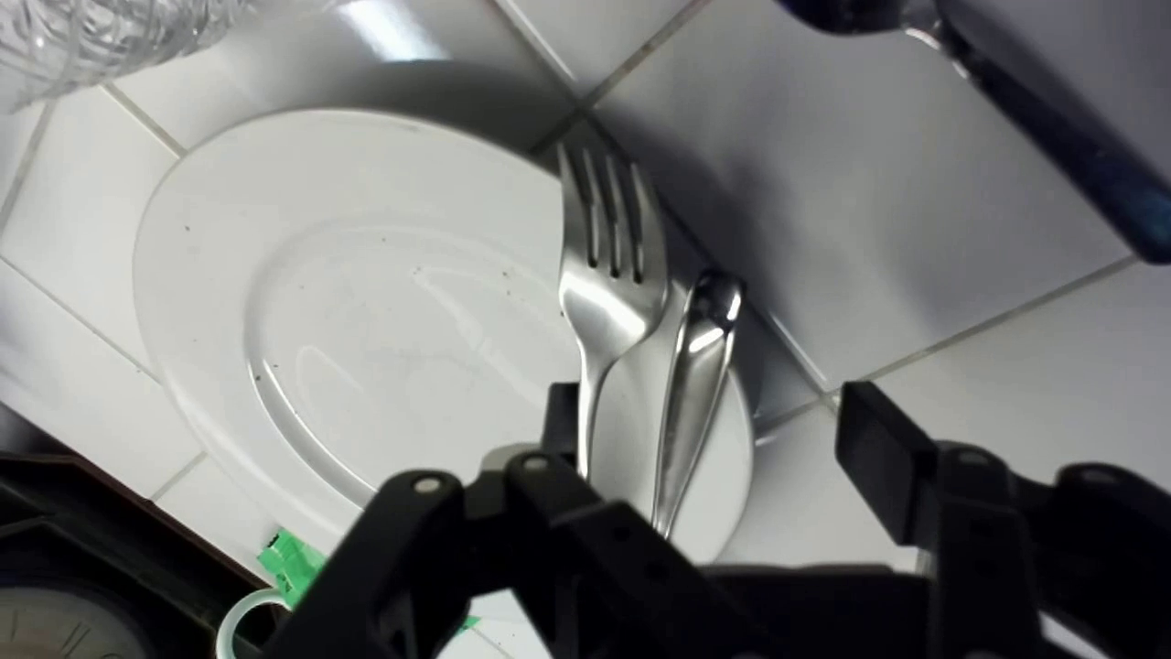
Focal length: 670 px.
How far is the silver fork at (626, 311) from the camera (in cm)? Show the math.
Physical size ≈ 2.4 cm
Opposite edges: (565, 312), (663, 311)
Apparent size = √((663 − 565)² + (312 − 311)²) = 98 px
Depth = focal length × physical size ÷ apparent size = 670 × 2.4 ÷ 98 = 16.4 cm
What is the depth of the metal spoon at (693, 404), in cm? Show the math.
Physical size ≈ 1.4 cm
Opposite edges: (665, 398), (713, 409)
Apparent size = √((713 − 665)² + (409 − 398)²) = 49 px
Depth = focal length × physical size ÷ apparent size = 670 × 1.4 ÷ 49 = 19.1 cm
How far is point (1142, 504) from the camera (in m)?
0.107
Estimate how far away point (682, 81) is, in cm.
16.2
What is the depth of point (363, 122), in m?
0.160
